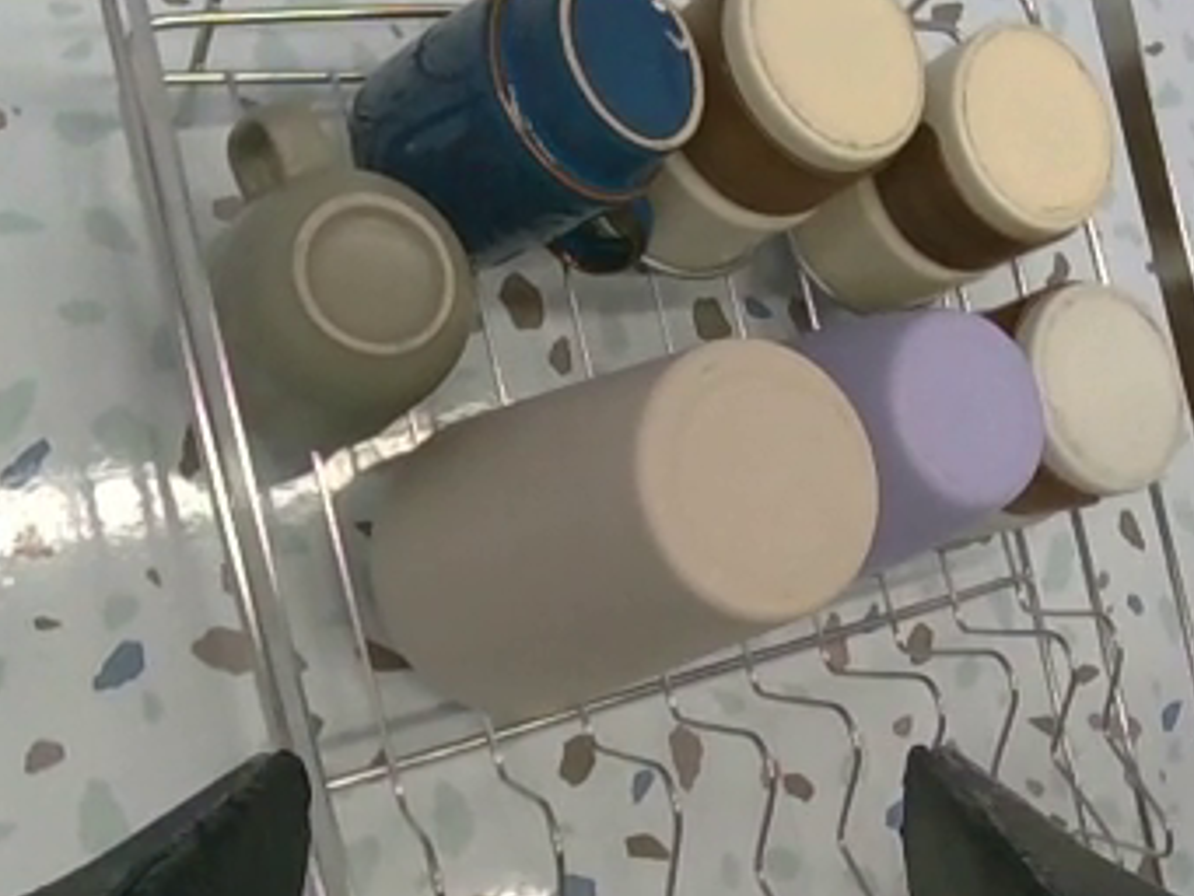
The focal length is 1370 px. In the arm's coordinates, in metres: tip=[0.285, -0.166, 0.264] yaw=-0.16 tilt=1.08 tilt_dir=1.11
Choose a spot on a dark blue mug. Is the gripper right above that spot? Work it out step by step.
Dark blue mug: pixel (540, 92)
Going straight down, the gripper lands at: (174, 768)
Error right in the picture: about 0.055 m
Error up in the picture: about 0.161 m
Picture right, in the arm's axes = (cos(yaw), sin(yaw)) = (cos(-0.16), sin(-0.16)) = (0.987, -0.159)
Picture up, in the arm's axes = (-sin(yaw), cos(yaw)) = (0.159, 0.987)
Move = error right * picture right + error up * picture up = 0.055 * (0.987, -0.159) + 0.161 * (0.159, 0.987) = (0.080, 0.150) m
Goal = tip + move = (0.285, -0.166) + (0.080, 0.150) = (0.365, -0.016) m
Length of the move = sqrt(0.080^2 + 0.150^2) = 0.170 m
Lined up (within 0.02 m)? 0.170 >= 0.02, so no
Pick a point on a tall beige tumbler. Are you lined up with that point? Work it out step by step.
Tall beige tumbler: pixel (625, 519)
Going straight down, the gripper lands at: (174, 768)
Error right in the picture: about 0.056 m
Error up in the picture: about 0.050 m
Picture right, in the arm's axes = (cos(yaw), sin(yaw)) = (cos(-0.16), sin(-0.16)) = (0.987, -0.159)
Picture up, in the arm's axes = (-sin(yaw), cos(yaw)) = (0.159, 0.987)
Move = error right * picture right + error up * picture up = 0.056 * (0.987, -0.159) + 0.050 * (0.159, 0.987) = (0.063, 0.040) m
Goal = tip + move = (0.285, -0.166) + (0.063, 0.040) = (0.348, -0.126) m
Length of the move = sqrt(0.063^2 + 0.040^2) = 0.075 m
Lined up (within 0.02 m)? 0.075 >= 0.02, so no
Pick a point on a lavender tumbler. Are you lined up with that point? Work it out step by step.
Lavender tumbler: pixel (936, 414)
Going straight down, the gripper lands at: (174, 768)
Error right in the picture: about 0.151 m
Error up in the picture: about 0.087 m
Picture right, in the arm's axes = (cos(yaw), sin(yaw)) = (cos(-0.16), sin(-0.16)) = (0.987, -0.159)
Picture up, in the arm's axes = (-sin(yaw), cos(yaw)) = (0.159, 0.987)
Move = error right * picture right + error up * picture up = 0.151 * (0.987, -0.159) + 0.087 * (0.159, 0.987) = (0.163, 0.062) m
Goal = tip + move = (0.285, -0.166) + (0.163, 0.062) = (0.448, -0.104) m
Length of the move = sqrt(0.163^2 + 0.062^2) = 0.174 m
Lined up (within 0.02 m)? 0.174 >= 0.02, so no
